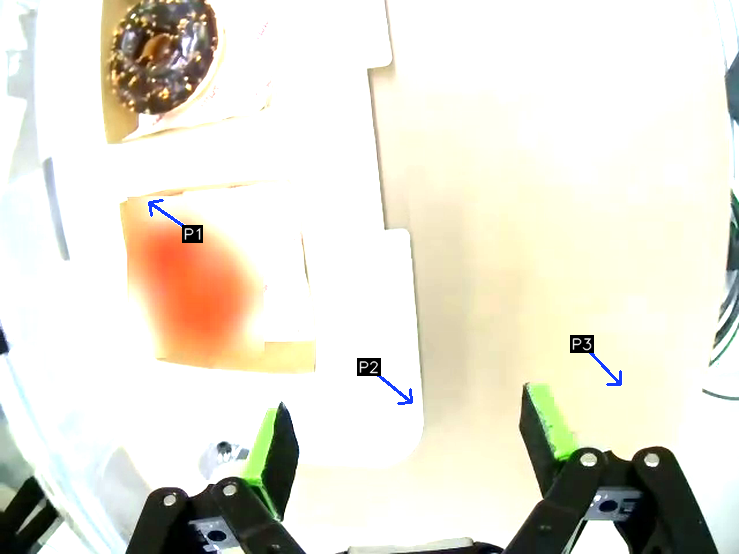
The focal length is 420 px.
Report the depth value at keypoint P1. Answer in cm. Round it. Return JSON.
{"value_cm": 26}
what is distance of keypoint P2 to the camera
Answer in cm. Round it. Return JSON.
{"value_cm": 28}
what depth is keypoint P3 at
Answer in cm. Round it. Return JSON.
{"value_cm": 28}
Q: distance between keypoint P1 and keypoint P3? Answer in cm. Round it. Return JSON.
{"value_cm": 38}
